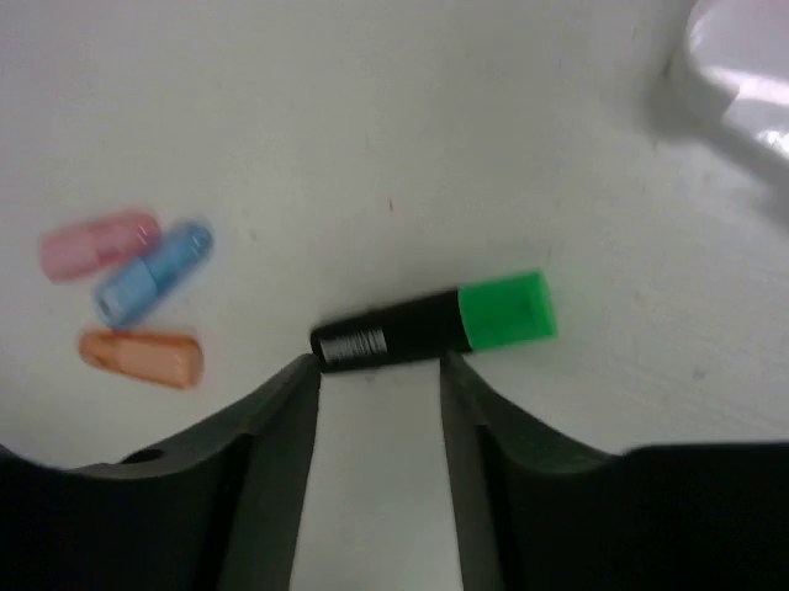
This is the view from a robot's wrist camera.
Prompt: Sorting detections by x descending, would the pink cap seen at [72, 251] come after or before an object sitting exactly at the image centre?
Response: After.

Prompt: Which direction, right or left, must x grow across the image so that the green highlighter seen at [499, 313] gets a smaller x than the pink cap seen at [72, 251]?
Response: Left.

